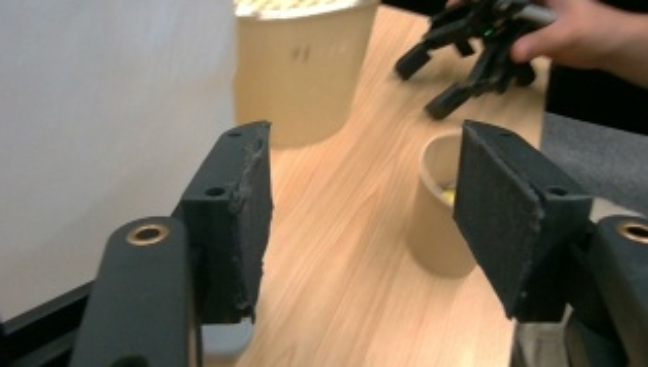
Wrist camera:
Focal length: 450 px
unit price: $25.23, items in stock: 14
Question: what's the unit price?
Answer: $25.23

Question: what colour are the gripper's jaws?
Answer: the jaws are black.

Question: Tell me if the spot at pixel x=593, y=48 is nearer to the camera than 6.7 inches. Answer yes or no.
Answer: no

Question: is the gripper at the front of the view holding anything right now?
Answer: no, nothing between its jaws

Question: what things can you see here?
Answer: a big tub, a small cup, a wooden table, black gripper jaws, a hand with a black device

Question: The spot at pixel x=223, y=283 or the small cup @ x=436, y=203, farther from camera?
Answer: the small cup @ x=436, y=203

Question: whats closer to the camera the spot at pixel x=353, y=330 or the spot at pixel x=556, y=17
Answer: the spot at pixel x=353, y=330

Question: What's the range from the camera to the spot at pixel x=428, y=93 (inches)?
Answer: about 18.8 inches

